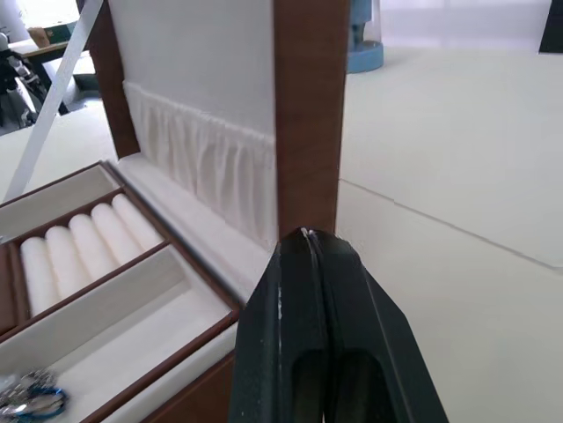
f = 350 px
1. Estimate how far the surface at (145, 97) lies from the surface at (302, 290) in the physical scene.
22.3 cm
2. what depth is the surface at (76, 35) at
23.6 cm
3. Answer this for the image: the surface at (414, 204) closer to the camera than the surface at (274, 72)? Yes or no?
no
